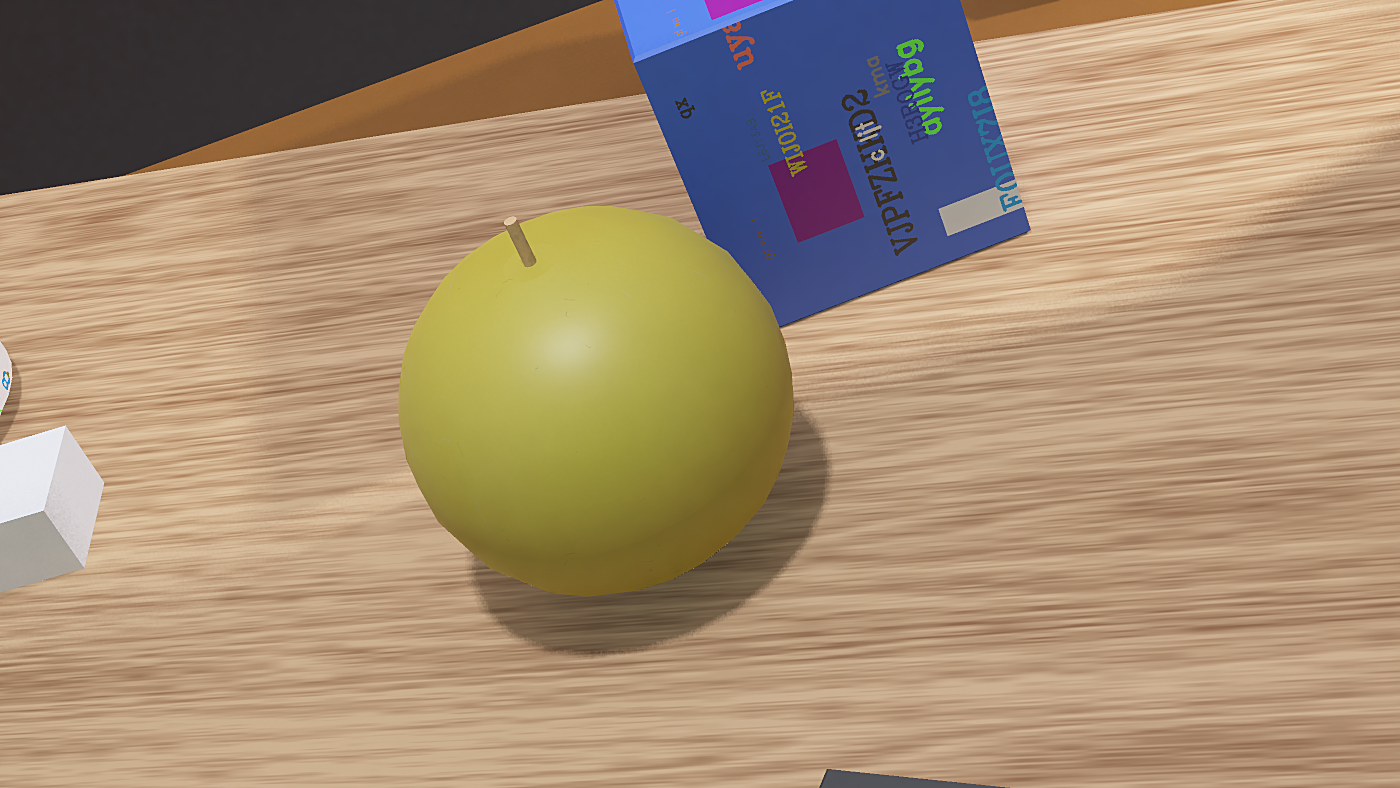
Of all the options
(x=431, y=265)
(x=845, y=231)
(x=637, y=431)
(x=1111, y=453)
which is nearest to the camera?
(x=637, y=431)

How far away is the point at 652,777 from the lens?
43.4cm

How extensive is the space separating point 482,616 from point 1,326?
0.709ft

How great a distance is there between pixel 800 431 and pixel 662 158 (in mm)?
119

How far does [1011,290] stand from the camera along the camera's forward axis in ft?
1.653

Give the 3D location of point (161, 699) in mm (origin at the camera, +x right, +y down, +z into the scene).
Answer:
(-113, 64, 496)

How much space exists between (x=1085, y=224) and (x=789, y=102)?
7.4 cm

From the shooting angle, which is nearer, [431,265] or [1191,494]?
[1191,494]

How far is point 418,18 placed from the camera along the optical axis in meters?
2.128

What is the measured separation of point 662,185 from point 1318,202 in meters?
0.162

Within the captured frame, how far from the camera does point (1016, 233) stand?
516 mm

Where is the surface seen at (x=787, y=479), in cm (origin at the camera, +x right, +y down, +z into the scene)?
(1.8, 1.7, 48.3)

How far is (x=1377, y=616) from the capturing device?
40.6 centimetres

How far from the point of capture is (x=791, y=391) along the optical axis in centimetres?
45.8

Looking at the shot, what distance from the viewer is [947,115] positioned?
0.494 m

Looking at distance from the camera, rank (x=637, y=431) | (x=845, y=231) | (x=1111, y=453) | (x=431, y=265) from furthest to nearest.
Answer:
(x=431, y=265), (x=845, y=231), (x=1111, y=453), (x=637, y=431)

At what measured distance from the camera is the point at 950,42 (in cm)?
48.4

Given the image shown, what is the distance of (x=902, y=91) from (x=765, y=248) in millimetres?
45

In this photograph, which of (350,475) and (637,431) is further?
(350,475)

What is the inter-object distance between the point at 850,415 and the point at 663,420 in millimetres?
74

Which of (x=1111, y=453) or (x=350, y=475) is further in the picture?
(x=350, y=475)

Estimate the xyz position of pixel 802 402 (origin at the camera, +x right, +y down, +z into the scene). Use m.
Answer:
(0.022, 0.002, 0.499)

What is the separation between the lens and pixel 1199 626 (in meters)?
0.418
